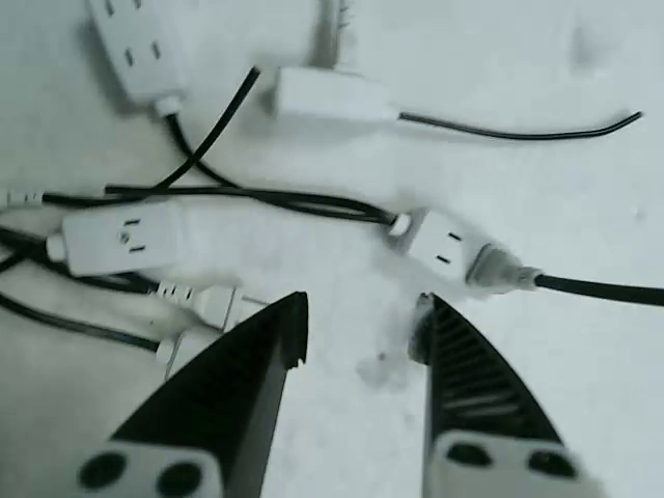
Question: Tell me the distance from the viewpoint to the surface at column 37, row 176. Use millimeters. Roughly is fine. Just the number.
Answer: 216

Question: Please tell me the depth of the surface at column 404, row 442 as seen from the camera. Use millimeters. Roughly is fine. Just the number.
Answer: 239

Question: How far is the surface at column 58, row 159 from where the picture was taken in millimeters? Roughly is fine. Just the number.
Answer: 216

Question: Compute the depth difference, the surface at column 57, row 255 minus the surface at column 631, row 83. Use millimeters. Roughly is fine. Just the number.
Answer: -38

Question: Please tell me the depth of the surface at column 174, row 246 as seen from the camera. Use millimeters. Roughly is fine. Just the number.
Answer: 204

